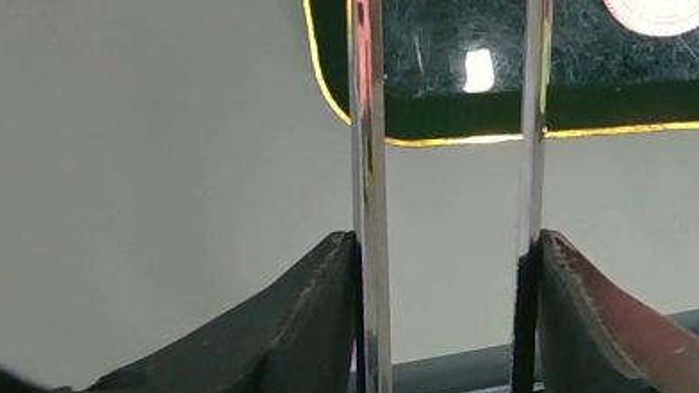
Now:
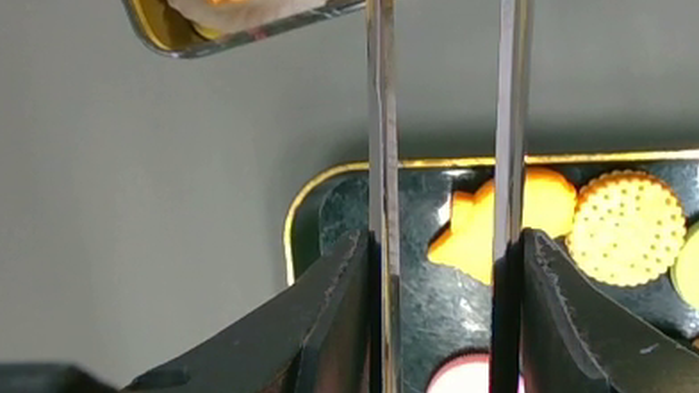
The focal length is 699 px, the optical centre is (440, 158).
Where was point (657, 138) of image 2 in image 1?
out of view
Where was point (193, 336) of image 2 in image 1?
out of view
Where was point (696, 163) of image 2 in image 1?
out of view
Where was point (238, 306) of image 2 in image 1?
out of view
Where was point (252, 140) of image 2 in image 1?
out of view
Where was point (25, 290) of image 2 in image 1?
out of view
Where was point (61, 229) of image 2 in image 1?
out of view
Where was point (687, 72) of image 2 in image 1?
out of view
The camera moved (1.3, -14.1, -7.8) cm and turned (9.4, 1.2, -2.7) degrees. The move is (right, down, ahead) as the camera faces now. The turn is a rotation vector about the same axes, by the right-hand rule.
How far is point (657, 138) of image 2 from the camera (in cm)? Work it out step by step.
In image 1: out of view, so can't triangulate
Depth by eye ≈ 28.7 cm
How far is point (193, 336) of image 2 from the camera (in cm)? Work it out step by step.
In image 1: out of view, so can't triangulate
Depth by eye ≈ 30.8 cm
